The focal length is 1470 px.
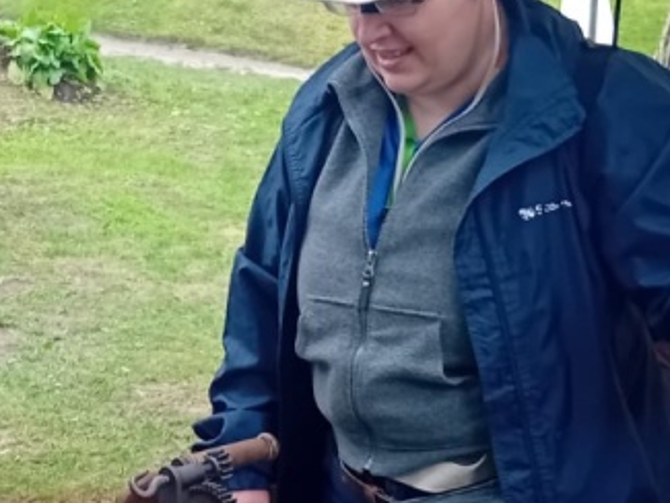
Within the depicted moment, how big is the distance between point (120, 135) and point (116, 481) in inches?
340

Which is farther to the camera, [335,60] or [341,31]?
[341,31]

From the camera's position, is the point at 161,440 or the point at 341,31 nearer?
the point at 161,440

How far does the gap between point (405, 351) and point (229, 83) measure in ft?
49.8

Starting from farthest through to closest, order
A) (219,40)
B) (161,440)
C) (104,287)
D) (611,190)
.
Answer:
(219,40) > (104,287) > (161,440) > (611,190)

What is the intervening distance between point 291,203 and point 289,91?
48.6ft

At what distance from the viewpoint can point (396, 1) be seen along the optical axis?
203 centimetres

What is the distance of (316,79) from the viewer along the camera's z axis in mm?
2370

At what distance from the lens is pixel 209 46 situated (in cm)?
2070

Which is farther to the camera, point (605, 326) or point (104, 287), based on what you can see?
point (104, 287)

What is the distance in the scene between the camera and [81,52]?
15315 mm

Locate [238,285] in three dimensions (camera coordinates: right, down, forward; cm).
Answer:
(-16, 6, 243)

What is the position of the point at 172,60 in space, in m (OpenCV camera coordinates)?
(-2.12, -2.47, 19.15)

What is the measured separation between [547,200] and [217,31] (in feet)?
64.5

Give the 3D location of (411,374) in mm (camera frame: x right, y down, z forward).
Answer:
(105, 173, 2091)

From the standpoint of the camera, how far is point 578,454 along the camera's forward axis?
6.79ft

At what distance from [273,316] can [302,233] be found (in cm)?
19

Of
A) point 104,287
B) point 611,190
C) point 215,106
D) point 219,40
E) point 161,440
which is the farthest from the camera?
point 219,40

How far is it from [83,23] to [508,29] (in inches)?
579

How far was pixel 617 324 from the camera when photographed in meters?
2.16

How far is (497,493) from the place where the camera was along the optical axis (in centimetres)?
209

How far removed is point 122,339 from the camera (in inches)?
307

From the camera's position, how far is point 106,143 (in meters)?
13.5
